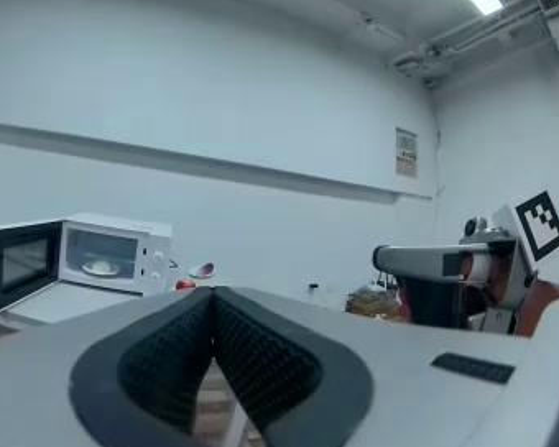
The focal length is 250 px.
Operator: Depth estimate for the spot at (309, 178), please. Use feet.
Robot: 8.0
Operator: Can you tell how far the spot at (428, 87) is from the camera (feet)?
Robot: 10.4
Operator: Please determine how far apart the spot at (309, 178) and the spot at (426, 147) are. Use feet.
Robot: 6.3
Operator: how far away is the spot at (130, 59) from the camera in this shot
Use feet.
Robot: 4.6
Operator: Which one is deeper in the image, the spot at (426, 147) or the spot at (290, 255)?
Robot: spot at (426, 147)
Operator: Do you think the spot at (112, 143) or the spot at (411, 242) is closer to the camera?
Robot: spot at (112, 143)
